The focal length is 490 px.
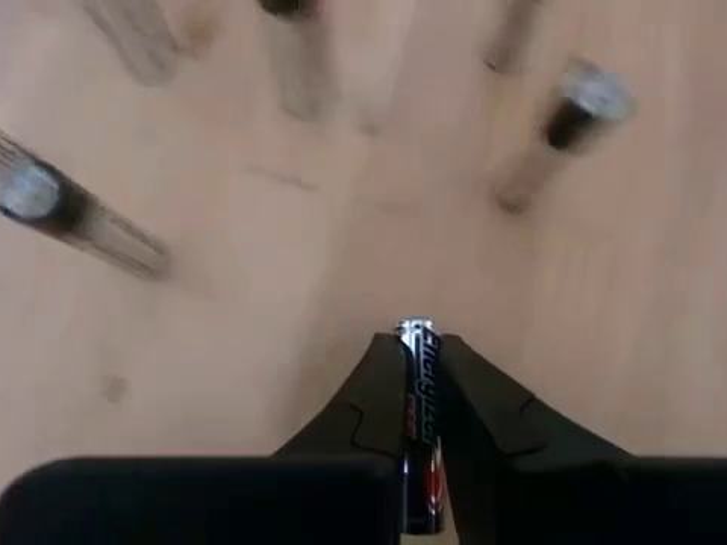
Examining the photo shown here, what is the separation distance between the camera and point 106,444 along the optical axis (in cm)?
10.7

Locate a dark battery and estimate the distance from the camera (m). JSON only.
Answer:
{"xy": [417, 417], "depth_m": 0.087}

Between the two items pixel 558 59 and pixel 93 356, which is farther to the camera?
pixel 558 59

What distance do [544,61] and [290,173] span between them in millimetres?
75

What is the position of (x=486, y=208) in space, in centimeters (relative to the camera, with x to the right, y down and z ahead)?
(3.1, -1.6, 12.1)

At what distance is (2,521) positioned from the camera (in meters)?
0.036

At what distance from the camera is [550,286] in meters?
0.117

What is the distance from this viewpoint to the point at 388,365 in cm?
8.9

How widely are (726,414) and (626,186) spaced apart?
5.9cm

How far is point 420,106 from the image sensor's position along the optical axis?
0.415 ft

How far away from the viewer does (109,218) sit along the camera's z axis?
10.2cm

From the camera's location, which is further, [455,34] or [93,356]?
[455,34]

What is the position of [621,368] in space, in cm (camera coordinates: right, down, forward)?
(6.1, 2.3, 11.3)

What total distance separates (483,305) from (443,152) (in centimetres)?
4.0

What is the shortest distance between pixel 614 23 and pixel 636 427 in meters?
0.108

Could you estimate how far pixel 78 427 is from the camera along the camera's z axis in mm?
107

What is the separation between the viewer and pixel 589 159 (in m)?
0.125
